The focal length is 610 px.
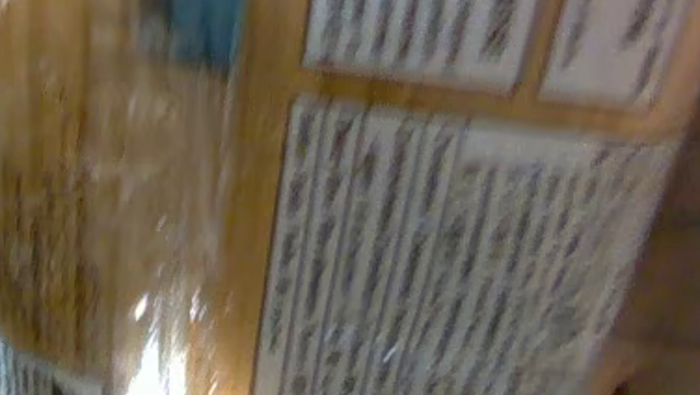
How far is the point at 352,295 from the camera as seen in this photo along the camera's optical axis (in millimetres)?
61

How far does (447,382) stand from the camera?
0.211 ft

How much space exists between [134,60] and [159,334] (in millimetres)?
29

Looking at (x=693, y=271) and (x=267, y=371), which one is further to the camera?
(x=693, y=271)

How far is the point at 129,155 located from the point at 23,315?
0.027 m

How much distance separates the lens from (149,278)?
63 millimetres

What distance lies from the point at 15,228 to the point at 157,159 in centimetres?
2.3

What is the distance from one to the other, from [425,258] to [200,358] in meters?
0.027

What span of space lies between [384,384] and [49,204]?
0.138 feet

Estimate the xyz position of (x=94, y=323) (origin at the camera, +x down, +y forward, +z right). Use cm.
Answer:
(1.4, 6.6, -3.0)

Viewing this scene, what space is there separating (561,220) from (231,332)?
0.114 ft

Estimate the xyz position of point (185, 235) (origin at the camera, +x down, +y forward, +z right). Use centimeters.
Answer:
(0.4, 6.1, -1.7)

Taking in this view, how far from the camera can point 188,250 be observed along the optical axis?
0.061 metres

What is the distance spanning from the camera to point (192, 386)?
0.065 metres

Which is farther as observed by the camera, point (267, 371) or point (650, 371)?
point (650, 371)

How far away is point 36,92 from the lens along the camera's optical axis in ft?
0.202

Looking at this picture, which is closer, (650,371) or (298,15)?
(298,15)

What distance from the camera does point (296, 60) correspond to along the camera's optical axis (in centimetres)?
5.4

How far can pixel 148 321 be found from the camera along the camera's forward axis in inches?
2.53

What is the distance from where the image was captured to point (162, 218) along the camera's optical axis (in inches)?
2.40

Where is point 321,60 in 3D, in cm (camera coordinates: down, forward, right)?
(-1.2, 5.4, -0.3)
